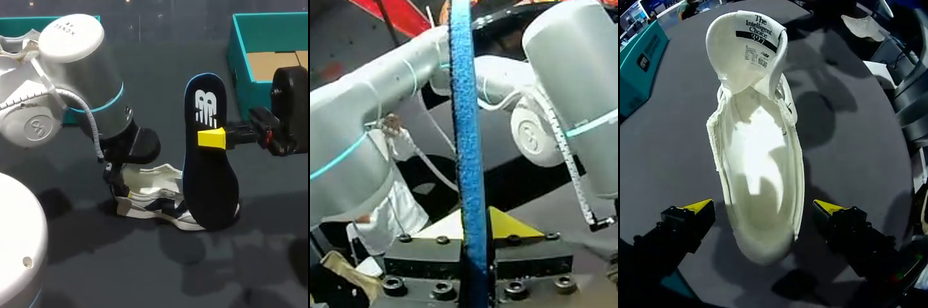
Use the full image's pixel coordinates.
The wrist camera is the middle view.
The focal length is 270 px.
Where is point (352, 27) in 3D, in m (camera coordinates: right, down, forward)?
(-2.898, -3.112, 5.952)

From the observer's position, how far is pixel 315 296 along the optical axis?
63.07 inches

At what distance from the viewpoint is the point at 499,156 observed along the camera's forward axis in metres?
2.648

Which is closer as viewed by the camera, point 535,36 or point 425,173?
point 535,36

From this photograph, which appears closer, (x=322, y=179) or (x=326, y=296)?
(x=322, y=179)

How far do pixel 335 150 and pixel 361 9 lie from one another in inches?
278.64

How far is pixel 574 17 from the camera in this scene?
0.650 feet

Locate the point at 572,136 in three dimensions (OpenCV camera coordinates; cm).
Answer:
(9.7, -1.4, 22.9)

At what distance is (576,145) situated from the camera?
0.758 ft

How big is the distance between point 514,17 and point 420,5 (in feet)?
17.422

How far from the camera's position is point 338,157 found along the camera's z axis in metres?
0.330

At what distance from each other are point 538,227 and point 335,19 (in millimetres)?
7241

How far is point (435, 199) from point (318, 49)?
225.59 inches

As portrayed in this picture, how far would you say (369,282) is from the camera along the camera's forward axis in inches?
65.81

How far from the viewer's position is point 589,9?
0.645ft

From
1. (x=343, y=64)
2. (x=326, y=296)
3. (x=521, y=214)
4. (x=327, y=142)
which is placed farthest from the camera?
(x=343, y=64)

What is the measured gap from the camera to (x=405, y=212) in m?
1.271

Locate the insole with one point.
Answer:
[470, 201]
